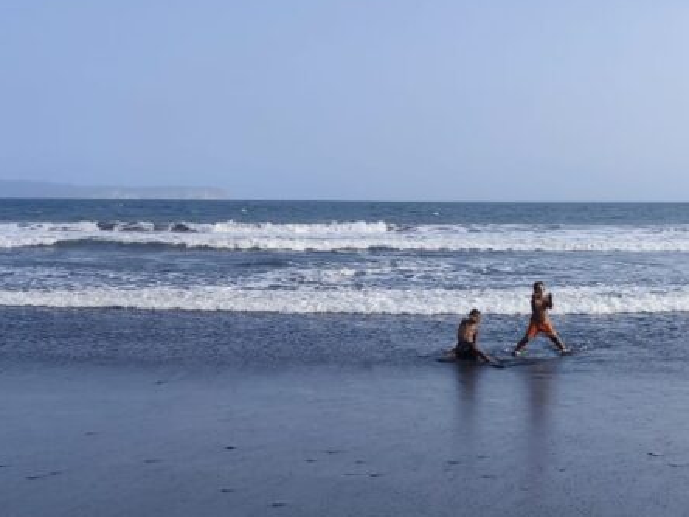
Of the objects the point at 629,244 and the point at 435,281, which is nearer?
the point at 435,281

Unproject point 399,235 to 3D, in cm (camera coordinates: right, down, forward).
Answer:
(246, -99, 4437)

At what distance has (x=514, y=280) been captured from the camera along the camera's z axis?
25.2 metres

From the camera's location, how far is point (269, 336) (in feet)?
52.4

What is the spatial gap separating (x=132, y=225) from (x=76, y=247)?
31.5 feet

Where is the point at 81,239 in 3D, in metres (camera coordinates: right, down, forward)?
(-10.17, -0.67, 41.44)

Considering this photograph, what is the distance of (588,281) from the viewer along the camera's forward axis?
24562 mm

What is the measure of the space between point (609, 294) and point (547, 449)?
13.0 meters

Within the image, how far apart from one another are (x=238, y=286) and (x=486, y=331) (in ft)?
27.8

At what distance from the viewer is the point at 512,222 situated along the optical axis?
60.7 metres

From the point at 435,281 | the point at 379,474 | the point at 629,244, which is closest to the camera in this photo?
the point at 379,474

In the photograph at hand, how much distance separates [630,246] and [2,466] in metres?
32.7

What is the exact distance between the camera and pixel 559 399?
1087 centimetres

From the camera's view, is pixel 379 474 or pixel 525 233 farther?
pixel 525 233

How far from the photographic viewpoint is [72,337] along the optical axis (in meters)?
16.1

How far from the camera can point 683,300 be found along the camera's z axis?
19.5 meters

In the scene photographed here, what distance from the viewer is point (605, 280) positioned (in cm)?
2486

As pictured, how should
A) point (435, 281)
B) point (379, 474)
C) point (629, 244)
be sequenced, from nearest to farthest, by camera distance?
point (379, 474) → point (435, 281) → point (629, 244)

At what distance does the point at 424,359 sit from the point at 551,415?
3817mm

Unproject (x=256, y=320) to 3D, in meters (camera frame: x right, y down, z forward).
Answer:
(-1.48, 1.09, 17.87)

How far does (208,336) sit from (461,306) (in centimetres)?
569

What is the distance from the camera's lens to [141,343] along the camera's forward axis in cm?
1540
